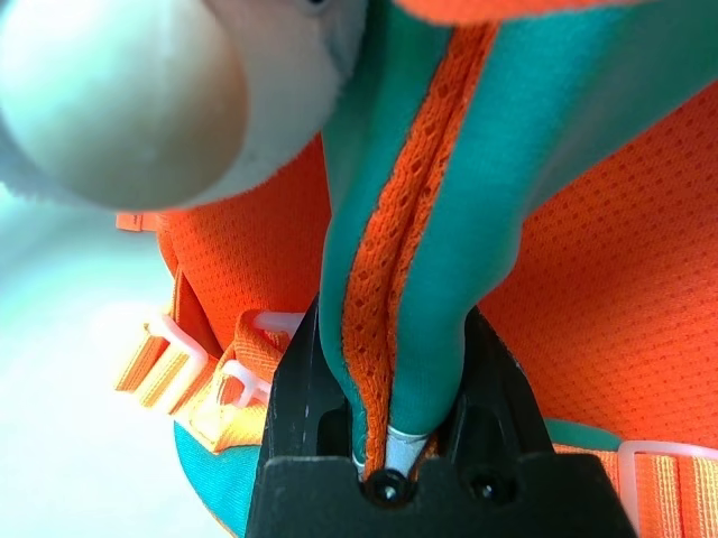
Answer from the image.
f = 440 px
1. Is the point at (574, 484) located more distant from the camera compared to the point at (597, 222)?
no
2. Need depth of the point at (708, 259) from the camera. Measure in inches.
3.9 inches
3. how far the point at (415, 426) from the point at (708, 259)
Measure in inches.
3.1 inches
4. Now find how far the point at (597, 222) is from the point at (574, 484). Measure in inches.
2.6 inches
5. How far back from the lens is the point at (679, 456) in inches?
4.3 inches
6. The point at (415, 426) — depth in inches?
3.1 inches
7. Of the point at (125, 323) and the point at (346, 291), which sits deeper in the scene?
the point at (125, 323)
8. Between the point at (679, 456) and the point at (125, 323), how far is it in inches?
9.9 inches
